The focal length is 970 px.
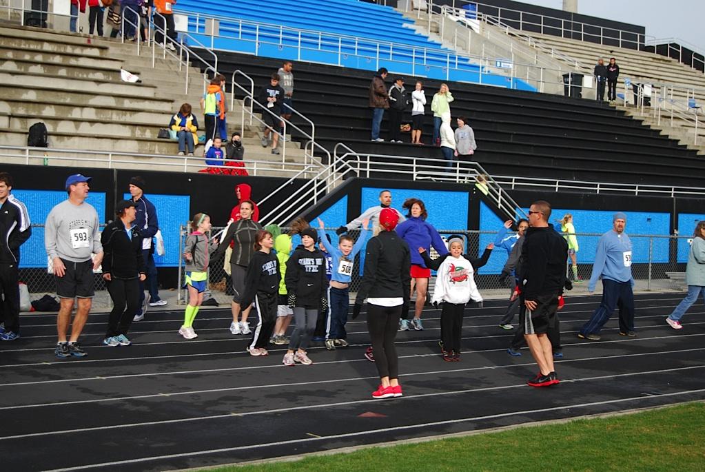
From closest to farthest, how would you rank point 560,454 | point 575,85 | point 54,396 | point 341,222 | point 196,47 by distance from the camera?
1. point 560,454
2. point 54,396
3. point 341,222
4. point 196,47
5. point 575,85

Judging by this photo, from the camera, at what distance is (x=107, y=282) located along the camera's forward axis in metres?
12.5

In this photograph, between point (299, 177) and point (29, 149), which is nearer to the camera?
point (29, 149)

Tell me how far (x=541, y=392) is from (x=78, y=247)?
564cm

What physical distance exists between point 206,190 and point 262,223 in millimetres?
1334

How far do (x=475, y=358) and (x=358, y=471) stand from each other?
605 cm

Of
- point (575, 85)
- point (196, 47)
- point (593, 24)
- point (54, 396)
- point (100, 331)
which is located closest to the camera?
point (54, 396)

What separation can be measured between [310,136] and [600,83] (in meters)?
14.0

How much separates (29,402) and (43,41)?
625 inches

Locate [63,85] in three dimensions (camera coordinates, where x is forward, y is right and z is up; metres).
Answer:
(21.89, -6.54, 3.42)

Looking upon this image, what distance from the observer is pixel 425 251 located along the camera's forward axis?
550 inches

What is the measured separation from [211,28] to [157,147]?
8.59 metres

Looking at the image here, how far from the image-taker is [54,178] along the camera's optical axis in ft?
58.9

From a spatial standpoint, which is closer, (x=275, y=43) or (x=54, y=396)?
(x=54, y=396)

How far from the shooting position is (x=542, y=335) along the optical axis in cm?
1085

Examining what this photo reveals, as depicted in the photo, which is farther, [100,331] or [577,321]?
[577,321]

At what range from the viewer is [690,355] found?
45.1 ft

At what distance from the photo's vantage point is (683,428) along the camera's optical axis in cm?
862

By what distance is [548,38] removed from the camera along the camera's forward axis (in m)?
42.7

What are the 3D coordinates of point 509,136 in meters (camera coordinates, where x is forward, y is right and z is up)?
(27.83, 4.52, 2.88)

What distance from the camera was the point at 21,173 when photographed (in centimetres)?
1766

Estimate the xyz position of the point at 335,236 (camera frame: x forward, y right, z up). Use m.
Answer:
(20.11, -0.34, -0.01)

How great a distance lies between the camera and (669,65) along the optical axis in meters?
44.9
